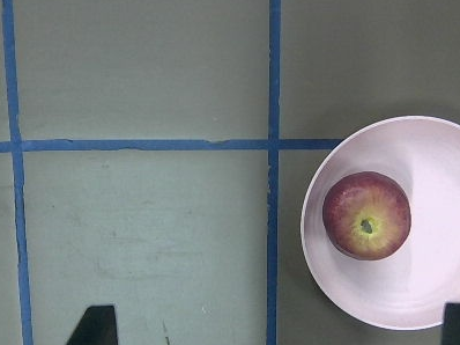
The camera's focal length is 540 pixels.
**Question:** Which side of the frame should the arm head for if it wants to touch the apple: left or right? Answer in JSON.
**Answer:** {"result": "right"}

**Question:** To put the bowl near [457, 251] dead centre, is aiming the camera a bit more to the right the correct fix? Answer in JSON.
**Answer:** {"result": "yes"}

